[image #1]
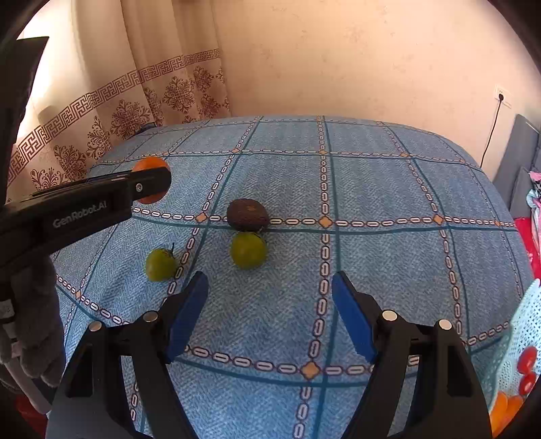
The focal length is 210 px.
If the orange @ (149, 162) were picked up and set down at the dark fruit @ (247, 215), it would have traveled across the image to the right.
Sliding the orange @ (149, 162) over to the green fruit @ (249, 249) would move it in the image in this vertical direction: down.
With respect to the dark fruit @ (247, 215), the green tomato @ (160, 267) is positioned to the left in the frame.
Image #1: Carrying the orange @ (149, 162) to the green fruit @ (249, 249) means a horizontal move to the right in the frame.
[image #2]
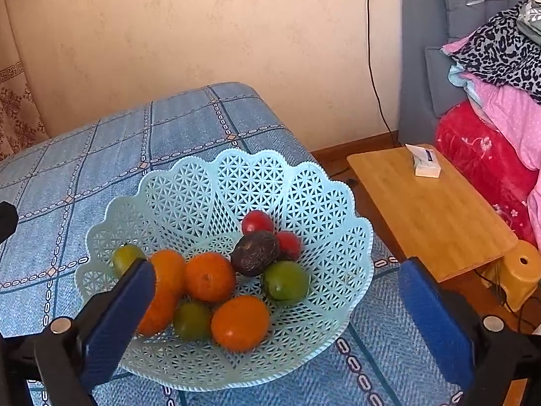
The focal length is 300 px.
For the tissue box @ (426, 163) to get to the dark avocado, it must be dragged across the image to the left.
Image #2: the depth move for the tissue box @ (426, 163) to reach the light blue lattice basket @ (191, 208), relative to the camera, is closer
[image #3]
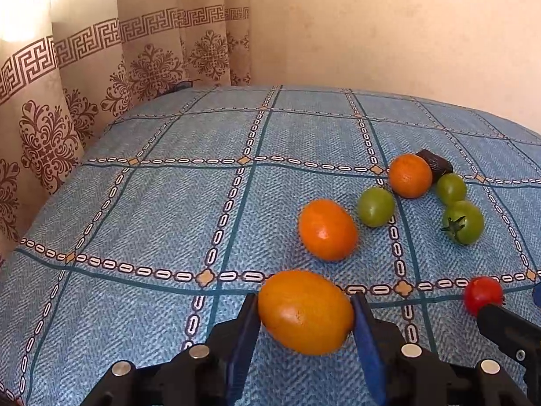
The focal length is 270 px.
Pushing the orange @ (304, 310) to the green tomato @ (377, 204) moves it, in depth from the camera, farther
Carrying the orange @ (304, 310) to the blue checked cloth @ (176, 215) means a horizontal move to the left in the frame.
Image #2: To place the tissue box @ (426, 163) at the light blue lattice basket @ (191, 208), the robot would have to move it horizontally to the left in the image.
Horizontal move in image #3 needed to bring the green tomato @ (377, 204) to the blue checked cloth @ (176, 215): left.
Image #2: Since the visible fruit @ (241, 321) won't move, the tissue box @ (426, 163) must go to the left in the image to meet it.
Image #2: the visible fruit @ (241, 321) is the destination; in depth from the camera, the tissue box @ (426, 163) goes closer
